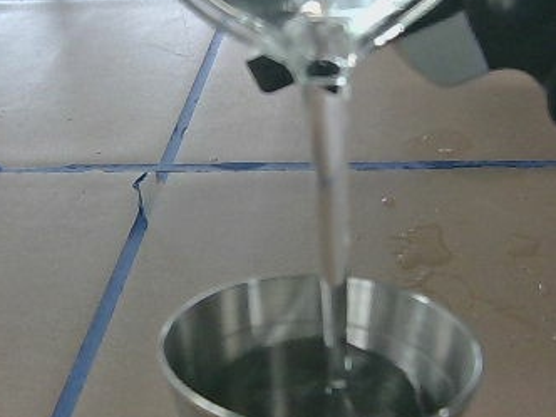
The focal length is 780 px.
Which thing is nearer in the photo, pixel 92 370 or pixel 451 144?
pixel 92 370

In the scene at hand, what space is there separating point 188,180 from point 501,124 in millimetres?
243

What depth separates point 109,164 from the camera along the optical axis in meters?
0.592

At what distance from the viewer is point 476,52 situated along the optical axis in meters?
0.134

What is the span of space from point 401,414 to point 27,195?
45.5 cm

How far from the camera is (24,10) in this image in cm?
91.0

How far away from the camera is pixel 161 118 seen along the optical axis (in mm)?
651

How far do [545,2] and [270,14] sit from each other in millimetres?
45

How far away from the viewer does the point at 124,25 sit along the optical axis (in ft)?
2.757

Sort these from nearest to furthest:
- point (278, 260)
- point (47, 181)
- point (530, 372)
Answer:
point (530, 372) < point (278, 260) < point (47, 181)

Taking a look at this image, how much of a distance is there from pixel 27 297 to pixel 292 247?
6.47 inches

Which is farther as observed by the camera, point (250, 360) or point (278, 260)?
point (278, 260)

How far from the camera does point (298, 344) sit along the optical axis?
0.466ft

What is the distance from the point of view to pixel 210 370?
0.441ft

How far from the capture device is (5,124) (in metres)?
0.662

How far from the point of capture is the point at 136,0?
0.907 m

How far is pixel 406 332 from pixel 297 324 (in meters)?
0.020

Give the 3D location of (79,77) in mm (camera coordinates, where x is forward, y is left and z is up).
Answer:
(733, 189, 124)

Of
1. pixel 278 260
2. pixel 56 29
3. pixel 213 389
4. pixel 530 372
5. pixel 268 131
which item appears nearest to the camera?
pixel 213 389

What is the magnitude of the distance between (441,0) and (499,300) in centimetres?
32.9

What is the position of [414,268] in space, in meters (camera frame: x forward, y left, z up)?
(0.465, -0.081, -0.036)

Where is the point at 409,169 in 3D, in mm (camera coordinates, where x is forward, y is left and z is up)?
(556, -93, 27)

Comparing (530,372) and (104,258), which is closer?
(530,372)
